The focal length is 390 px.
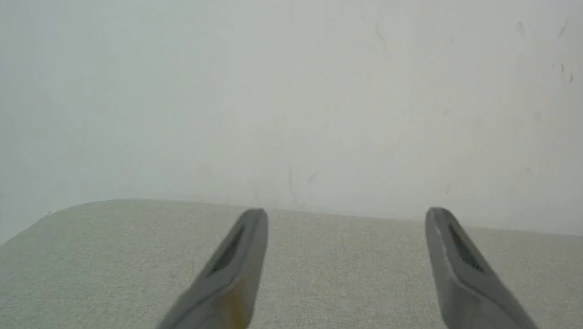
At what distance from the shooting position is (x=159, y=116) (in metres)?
0.66

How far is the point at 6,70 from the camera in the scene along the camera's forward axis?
0.67 meters

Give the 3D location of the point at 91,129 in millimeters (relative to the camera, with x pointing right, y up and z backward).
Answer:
(-317, 56, -686)

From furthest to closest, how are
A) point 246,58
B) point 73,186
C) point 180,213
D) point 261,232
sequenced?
point 73,186 > point 246,58 > point 180,213 > point 261,232

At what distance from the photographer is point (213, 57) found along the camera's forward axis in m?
0.61

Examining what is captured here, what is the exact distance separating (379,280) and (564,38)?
45.2cm

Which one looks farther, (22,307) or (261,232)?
(22,307)

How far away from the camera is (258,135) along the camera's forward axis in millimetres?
643

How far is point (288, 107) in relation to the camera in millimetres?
618

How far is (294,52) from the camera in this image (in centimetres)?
58.6

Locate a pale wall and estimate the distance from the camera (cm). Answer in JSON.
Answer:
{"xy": [362, 46], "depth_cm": 56.6}

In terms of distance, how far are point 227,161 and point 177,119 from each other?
0.10 metres

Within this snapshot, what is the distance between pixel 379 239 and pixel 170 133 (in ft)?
1.29

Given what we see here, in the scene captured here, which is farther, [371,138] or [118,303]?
[371,138]

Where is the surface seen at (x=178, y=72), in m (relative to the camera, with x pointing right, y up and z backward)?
(-0.168, 0.138, -0.628)

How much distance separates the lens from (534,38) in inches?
20.40

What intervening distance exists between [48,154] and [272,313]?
22.06 inches

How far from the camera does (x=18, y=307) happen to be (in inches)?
14.18
